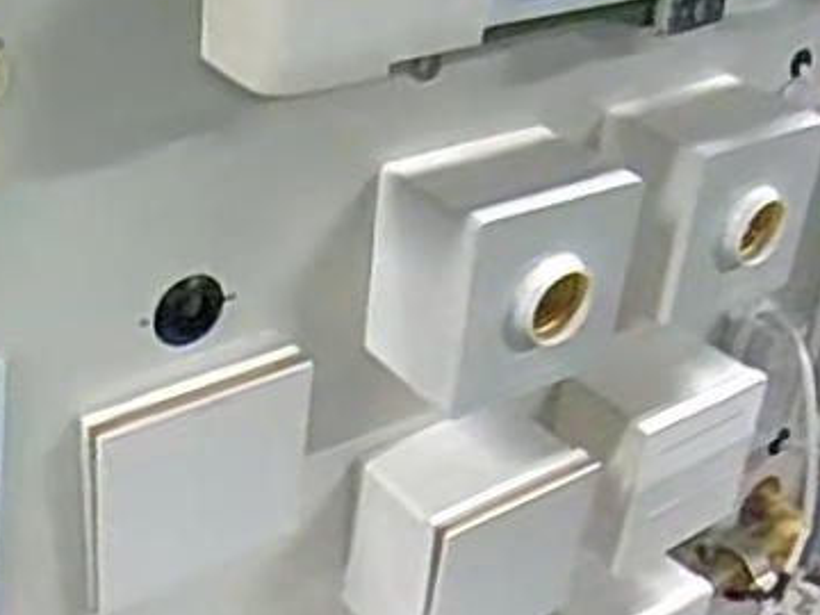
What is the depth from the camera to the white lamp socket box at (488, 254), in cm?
53.1
